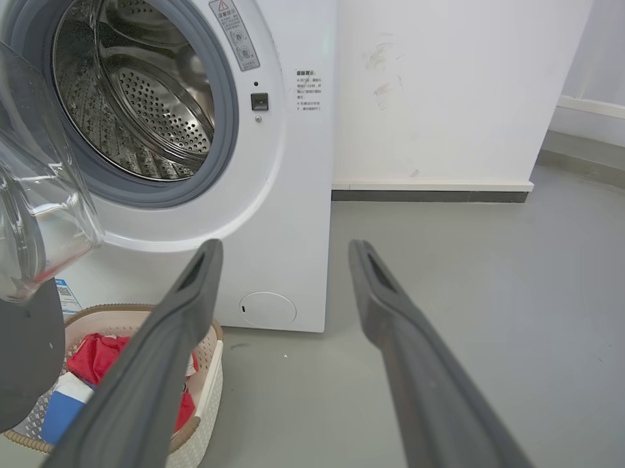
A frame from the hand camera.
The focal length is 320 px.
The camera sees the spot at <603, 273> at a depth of 85.4 centimeters.
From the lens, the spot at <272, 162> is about 45.7 centimeters away.
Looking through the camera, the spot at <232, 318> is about 64.4 centimeters away.
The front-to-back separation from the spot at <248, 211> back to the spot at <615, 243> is 45.9 centimeters.
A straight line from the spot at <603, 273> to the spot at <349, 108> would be 78.8 centimeters long.
